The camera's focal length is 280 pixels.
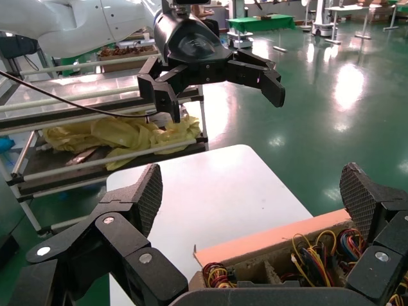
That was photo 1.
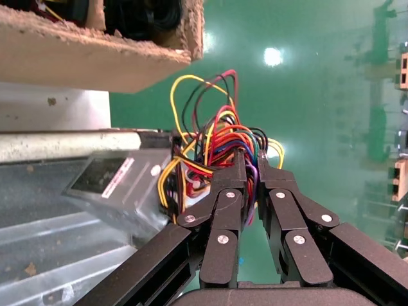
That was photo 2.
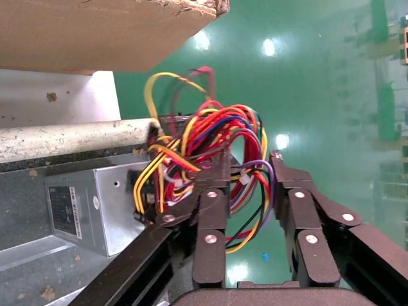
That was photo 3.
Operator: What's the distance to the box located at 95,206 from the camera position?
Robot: 217 mm.
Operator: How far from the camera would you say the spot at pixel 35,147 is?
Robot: 244 mm.
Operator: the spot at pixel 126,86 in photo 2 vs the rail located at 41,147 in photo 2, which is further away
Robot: The spot at pixel 126,86 in photo 2.
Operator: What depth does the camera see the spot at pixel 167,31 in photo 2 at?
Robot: 334 mm.
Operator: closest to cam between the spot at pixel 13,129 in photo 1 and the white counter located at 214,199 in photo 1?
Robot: The white counter located at 214,199 in photo 1.
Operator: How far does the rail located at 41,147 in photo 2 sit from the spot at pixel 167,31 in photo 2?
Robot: 190 mm.
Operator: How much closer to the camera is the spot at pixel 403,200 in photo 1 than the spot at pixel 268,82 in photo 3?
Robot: 1941 mm.
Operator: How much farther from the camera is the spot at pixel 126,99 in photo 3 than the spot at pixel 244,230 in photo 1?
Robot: 583 mm.
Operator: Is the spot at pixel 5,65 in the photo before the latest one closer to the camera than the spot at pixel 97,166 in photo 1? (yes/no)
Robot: Yes.
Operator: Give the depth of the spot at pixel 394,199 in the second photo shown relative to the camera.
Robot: 4668 mm.
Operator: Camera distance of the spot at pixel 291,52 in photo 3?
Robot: 2224 mm.
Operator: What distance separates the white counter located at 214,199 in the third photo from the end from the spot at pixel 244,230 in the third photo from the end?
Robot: 149 mm.
